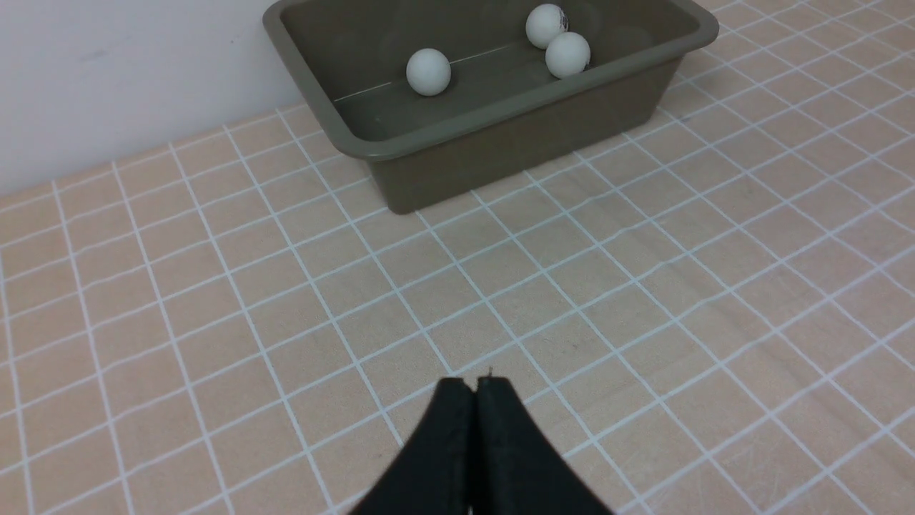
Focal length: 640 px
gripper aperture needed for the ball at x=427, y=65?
About 39 millimetres
